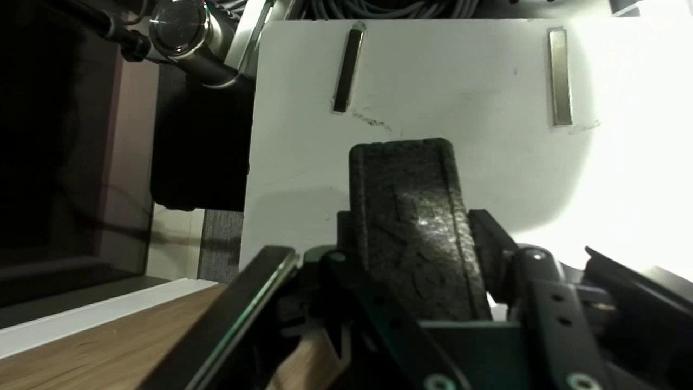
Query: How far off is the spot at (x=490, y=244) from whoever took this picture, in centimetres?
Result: 14.3 centimetres
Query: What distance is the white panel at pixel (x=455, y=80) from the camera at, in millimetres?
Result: 270 millimetres
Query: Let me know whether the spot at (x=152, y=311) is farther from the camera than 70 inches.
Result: No
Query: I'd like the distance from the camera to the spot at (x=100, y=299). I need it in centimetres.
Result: 111.9 centimetres
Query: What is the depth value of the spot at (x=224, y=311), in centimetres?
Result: 9.7 centimetres
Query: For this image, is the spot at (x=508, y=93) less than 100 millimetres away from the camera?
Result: No
